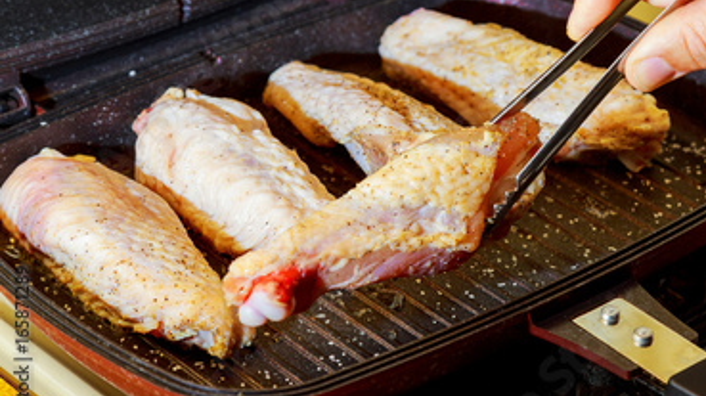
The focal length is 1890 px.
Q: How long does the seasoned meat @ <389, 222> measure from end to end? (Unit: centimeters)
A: 11.0 centimeters
